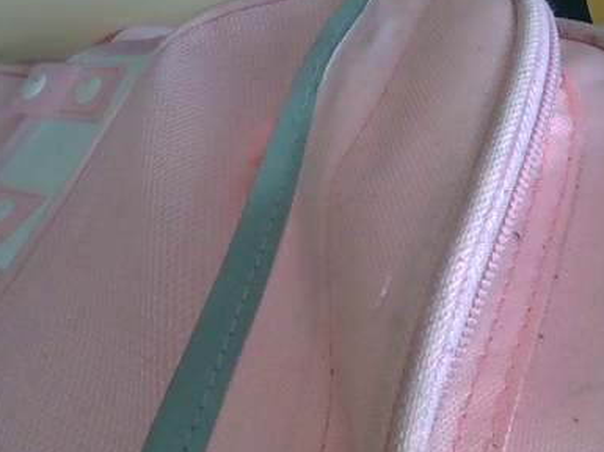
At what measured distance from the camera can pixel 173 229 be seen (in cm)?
18.0

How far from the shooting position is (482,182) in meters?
0.102

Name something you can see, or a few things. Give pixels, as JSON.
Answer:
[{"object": "student bag", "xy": [102, 377]}]

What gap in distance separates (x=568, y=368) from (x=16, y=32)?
1.341 ft

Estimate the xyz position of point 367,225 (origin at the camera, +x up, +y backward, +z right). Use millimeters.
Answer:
(0, -118, 13)

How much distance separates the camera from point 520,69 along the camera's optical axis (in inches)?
4.61

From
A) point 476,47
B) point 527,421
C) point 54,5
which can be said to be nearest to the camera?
point 527,421

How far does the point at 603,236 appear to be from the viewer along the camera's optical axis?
0.133m

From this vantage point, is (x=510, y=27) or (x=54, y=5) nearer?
(x=510, y=27)

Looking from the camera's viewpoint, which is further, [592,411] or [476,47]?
[476,47]

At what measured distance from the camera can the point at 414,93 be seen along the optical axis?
13.3 centimetres

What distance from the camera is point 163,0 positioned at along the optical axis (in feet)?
1.596

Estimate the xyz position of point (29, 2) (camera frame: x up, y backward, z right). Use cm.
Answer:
(13.6, -41.2, -16.6)

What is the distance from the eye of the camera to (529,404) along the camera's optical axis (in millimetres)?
110

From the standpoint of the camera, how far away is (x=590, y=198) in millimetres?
139

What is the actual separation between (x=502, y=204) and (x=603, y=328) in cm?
4.2

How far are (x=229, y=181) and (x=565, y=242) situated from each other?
9.6 centimetres
